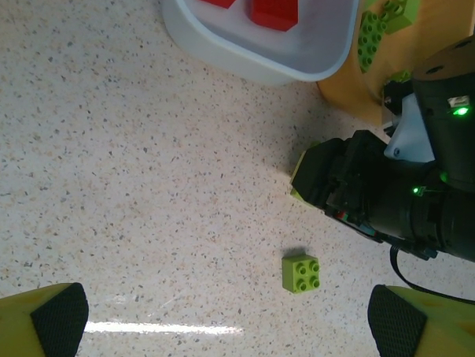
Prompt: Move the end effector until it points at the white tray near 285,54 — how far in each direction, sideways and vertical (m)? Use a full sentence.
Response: Aligning the claw with the white tray near 285,54 in the end effector's frame takes 0.056 metres right and 0.053 metres up.

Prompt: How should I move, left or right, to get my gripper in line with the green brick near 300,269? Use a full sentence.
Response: Compared with the jaws, the green brick near 300,269 is off to the right.

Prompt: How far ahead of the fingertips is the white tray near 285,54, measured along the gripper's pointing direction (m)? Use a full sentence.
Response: The forward offset of the white tray near 285,54 from the gripper's fingertips along the approach axis is 0.267 metres.

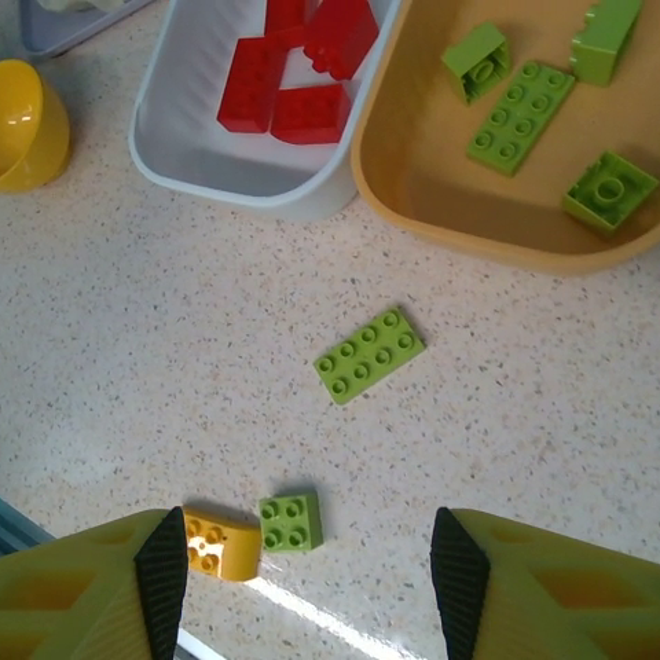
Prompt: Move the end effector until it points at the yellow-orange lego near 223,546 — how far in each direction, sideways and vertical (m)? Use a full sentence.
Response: Aligning the claw with the yellow-orange lego near 223,546 in the end effector's frame takes 0.050 metres left and 0.192 metres down.

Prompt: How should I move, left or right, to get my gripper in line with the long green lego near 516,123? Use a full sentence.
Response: Compared with the jaws, the long green lego near 516,123 is off to the right.

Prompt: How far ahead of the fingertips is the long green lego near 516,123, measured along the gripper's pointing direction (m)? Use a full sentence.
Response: The forward offset of the long green lego near 516,123 from the gripper's fingertips along the approach axis is 0.262 metres.

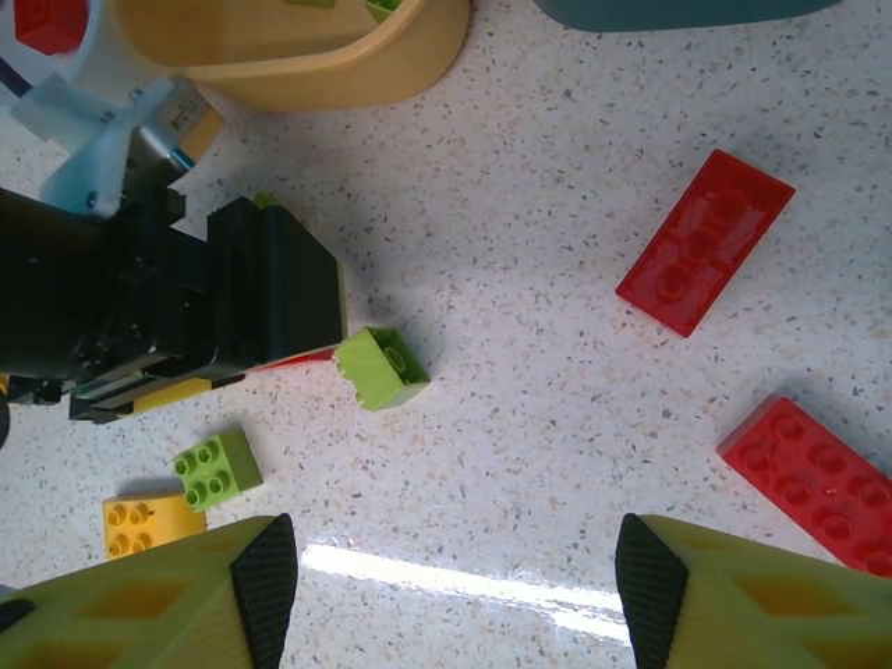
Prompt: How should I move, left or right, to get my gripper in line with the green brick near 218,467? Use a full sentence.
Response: Compared with the jaws, the green brick near 218,467 is off to the left.

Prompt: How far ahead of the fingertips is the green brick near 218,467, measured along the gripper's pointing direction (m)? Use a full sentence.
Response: The forward offset of the green brick near 218,467 from the gripper's fingertips along the approach axis is 0.146 metres.

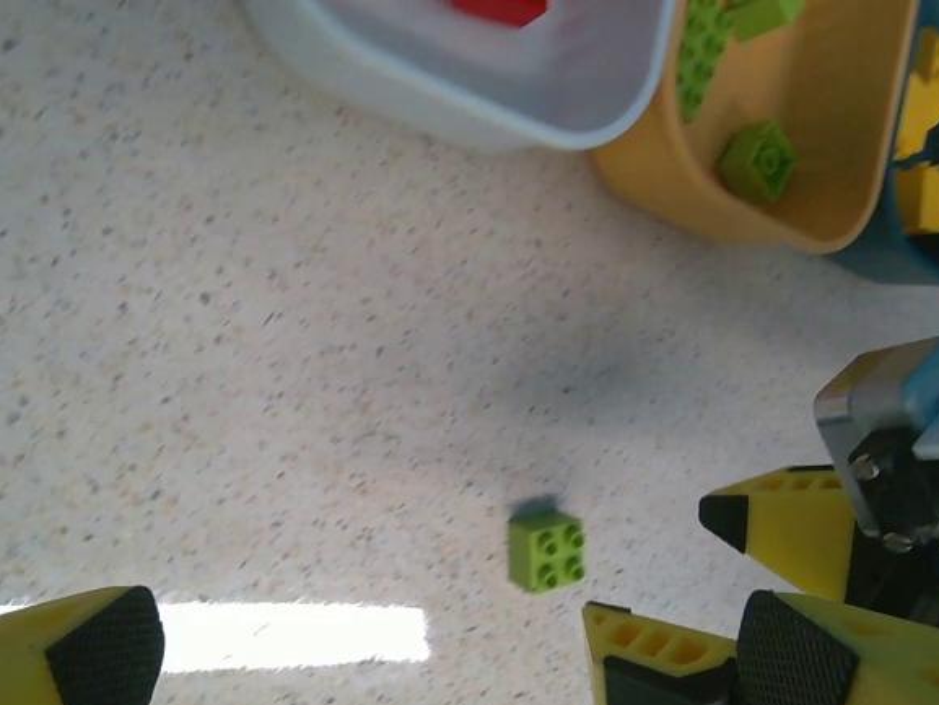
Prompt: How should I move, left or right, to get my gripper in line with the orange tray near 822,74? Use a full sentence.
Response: Compared with the jaws, the orange tray near 822,74 is off to the right.

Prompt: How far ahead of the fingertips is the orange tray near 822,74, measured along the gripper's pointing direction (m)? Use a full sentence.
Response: The forward offset of the orange tray near 822,74 from the gripper's fingertips along the approach axis is 0.335 metres.

